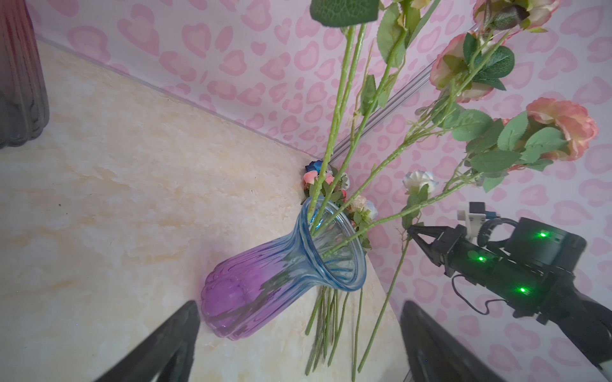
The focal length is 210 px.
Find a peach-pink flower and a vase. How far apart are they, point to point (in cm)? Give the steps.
Peach-pink flower: at (443, 73), depth ≈ 28.7 cm
Vase: at (253, 284), depth ≈ 25.6 cm
Offset in the image plane ≈ 35.3 cm
Depth offset = 28.7 - 25.6 = 3.1 cm
Distance = √(offset in the image plane² + depth offset²) = √(35.3² + 3.1²) = 35.4 cm
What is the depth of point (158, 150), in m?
0.389
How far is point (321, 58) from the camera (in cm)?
58.1
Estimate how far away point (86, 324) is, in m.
0.222
